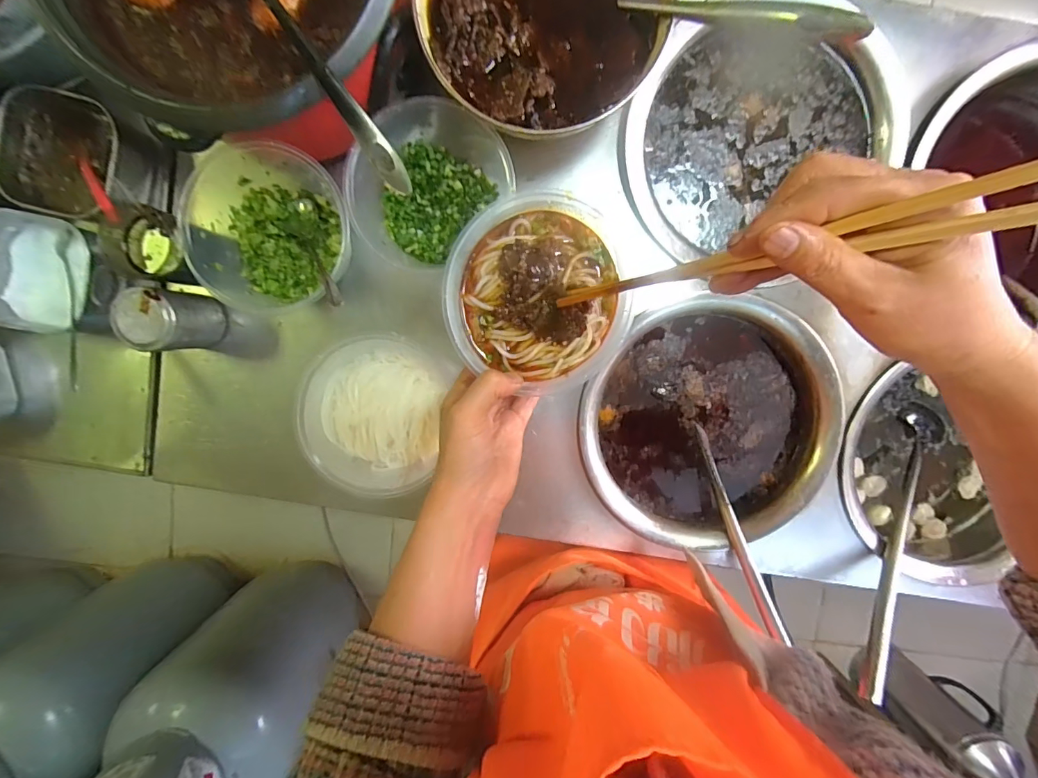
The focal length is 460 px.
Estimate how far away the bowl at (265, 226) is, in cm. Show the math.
Endpoints: (178, 226), (350, 226)
Physical size ≈ 16.0 cm
Size in the image = 350 - 178 = 172 px
Depth = focal length × physical size / size in the image = 460 × 16.0 / 172 = 42.8 cm
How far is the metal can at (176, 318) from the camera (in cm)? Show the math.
Endpoints: (109, 312), (228, 332)
Physical size ≈ 11.3 cm
Size in the image = √((228 - 109)² + (332 - 312)²) = 121 px
Depth = focal length × physical size / size in the image = 460 × 11.3 / 121 = 43.0 cm
